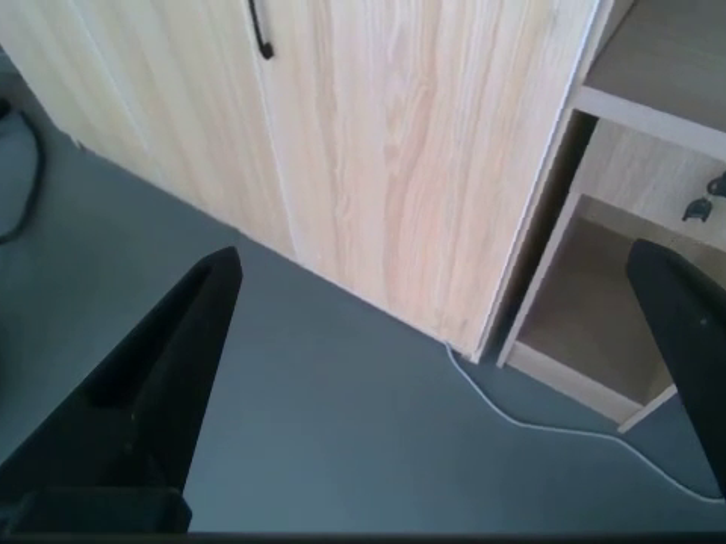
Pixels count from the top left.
1. Tell me the distance between the point at (654, 26) and the point at (502, 272). (Unit: centimeters) Answer in a sentence.
Measured point to point, the point at (654, 26) and the point at (502, 272) are 37.6 cm apart.
2. Tell me the distance between the point at (221, 176) and the point at (242, 91). (Unit: centimeters) Answer in a sentence.
Measured point to point, the point at (221, 176) and the point at (242, 91) are 26.2 cm apart.
3. Tell me the distance between the point at (333, 34) and the point at (478, 395). (Unit: centimeters) Answer in a sentence.
Measured point to point, the point at (333, 34) and the point at (478, 395) are 75.6 cm apart.
4. What's the distance from my viewpoint to the point at (242, 91) (centimeters)? Answer in a sentence.
Along the camera's viewing axis, the point at (242, 91) is 81.4 cm out.
5. Which lies at a shorter distance from the camera: the point at (654, 26) or the point at (221, 176)? Answer in a sentence.
Of the two, the point at (654, 26) and the point at (221, 176), the one nearest the camera is the point at (654, 26).
6. Checking: how far is the point at (413, 375) from my camera right now (centimeters)? Answer in a sentence.
Looking through the camera, the point at (413, 375) is about 107.9 cm away.
